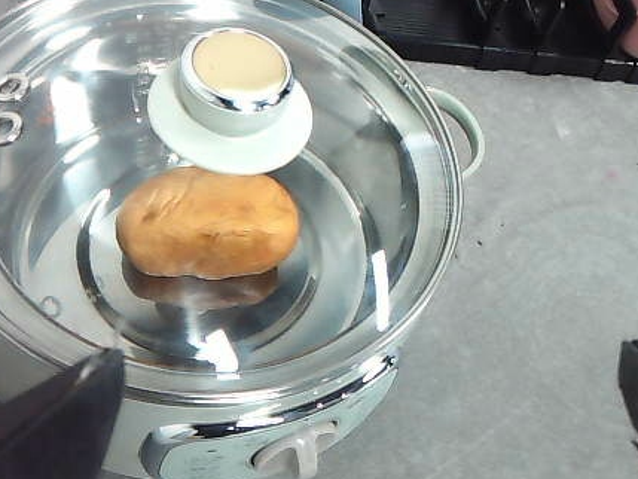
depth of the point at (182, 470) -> 30.5 centimetres.
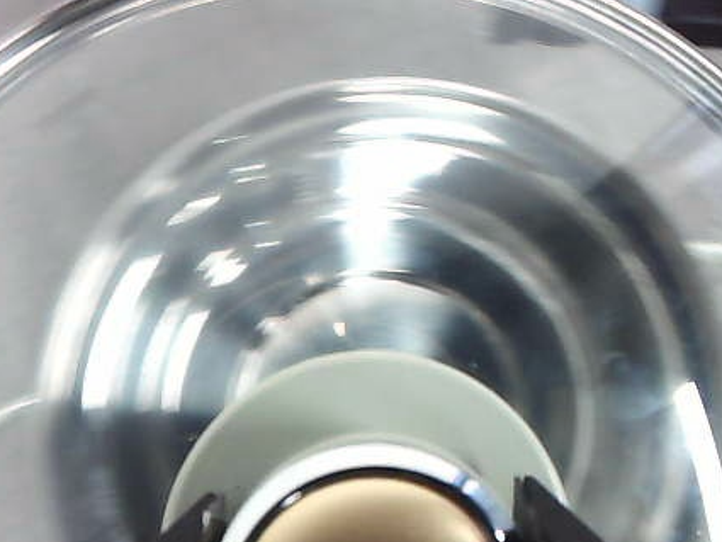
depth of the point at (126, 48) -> 43.6 centimetres.
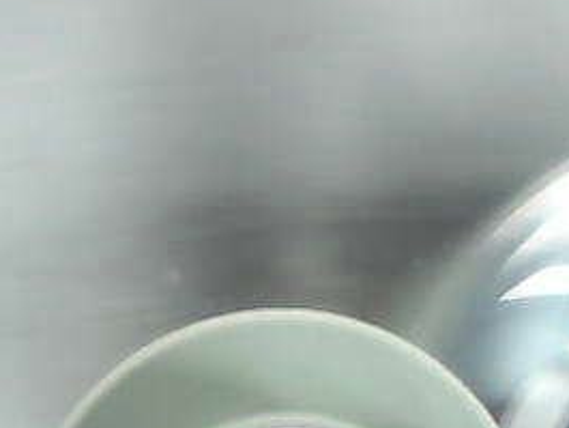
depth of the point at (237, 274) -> 41.6 centimetres.
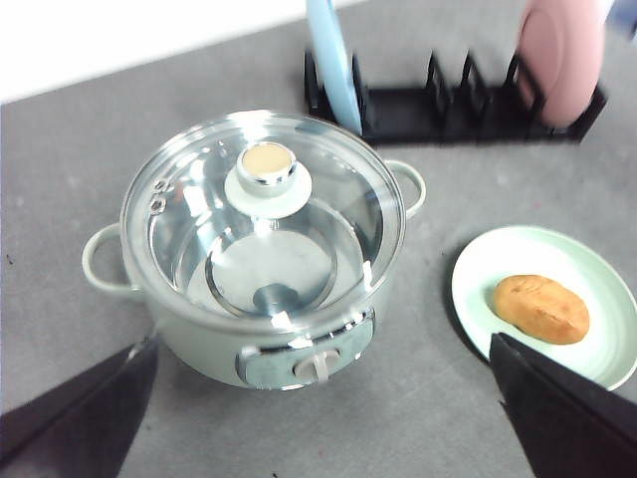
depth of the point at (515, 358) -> 9.9 centimetres.
